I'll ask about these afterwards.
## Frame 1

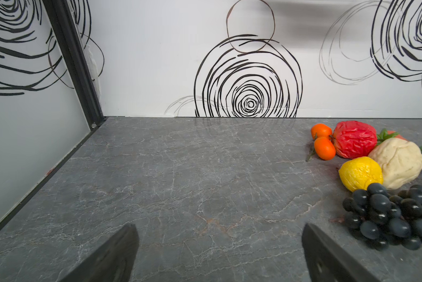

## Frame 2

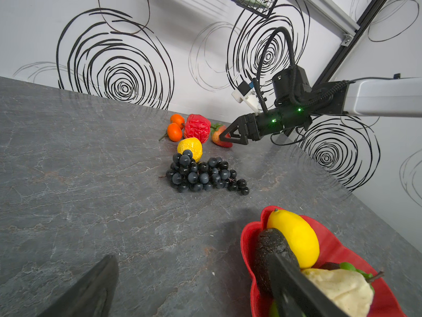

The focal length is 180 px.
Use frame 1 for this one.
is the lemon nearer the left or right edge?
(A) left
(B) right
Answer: B
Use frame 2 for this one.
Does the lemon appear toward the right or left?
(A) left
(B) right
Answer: B
